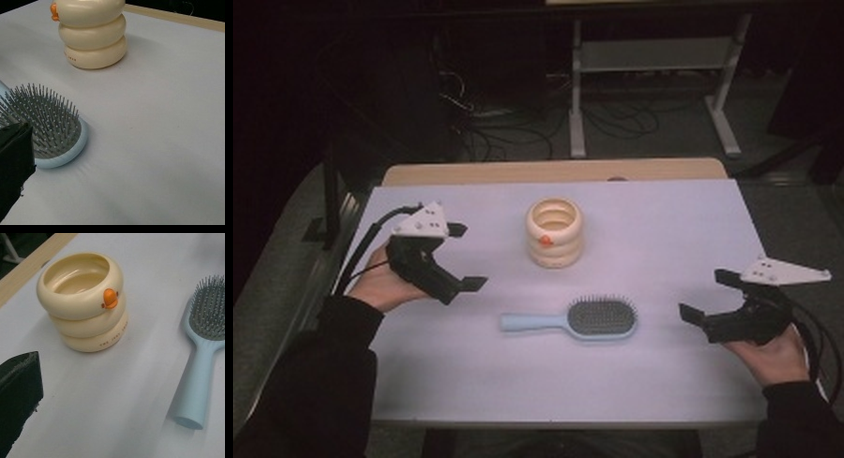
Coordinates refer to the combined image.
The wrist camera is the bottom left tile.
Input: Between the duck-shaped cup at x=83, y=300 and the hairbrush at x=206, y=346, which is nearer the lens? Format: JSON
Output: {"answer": "duck-shaped cup"}
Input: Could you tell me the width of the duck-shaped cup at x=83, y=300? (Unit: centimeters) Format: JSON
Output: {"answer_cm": 9.6}
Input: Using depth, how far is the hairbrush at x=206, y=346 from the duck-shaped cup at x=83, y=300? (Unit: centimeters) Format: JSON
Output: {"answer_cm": 15.6}
